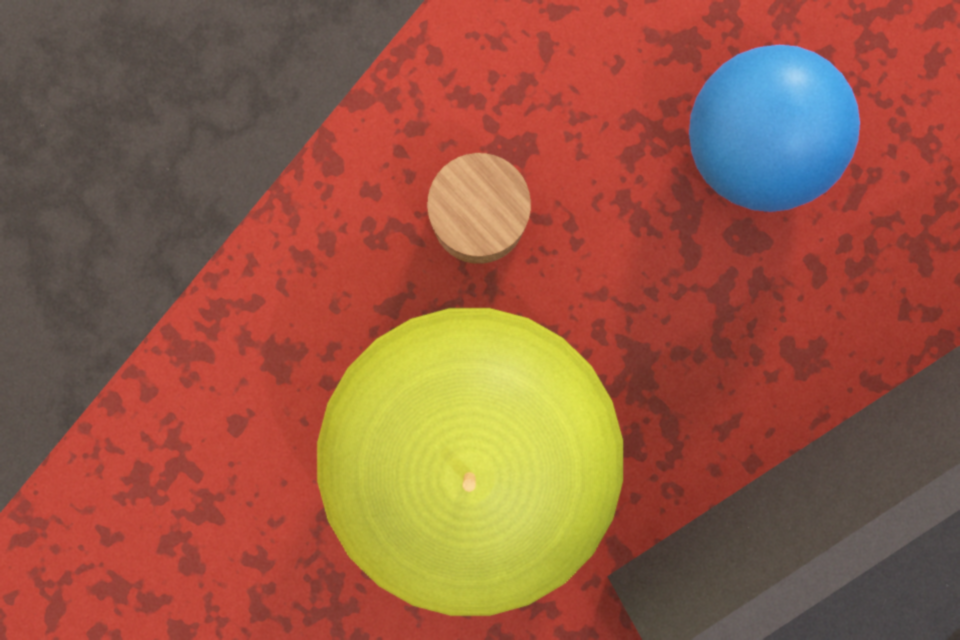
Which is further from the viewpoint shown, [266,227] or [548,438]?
[266,227]

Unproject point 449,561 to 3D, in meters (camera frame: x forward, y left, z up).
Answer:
(0.214, 0.007, -0.052)

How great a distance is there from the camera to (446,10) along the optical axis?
282 mm

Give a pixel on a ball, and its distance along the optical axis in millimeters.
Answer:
(774, 128), 240 millimeters

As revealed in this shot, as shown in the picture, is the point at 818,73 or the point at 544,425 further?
the point at 818,73

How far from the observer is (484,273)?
28.0 centimetres

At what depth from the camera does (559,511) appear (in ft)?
0.706

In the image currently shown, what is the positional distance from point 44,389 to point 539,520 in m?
0.887

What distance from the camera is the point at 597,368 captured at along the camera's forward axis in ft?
0.919

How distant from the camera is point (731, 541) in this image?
244mm

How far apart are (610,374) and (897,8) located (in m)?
0.133

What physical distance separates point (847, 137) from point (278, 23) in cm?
83.9

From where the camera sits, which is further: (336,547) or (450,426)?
(336,547)

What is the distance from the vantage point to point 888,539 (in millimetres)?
205

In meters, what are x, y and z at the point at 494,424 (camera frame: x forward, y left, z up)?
(0.212, -0.003, -0.022)

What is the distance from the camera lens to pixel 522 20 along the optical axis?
0.925 ft

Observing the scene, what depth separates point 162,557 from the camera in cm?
27.8
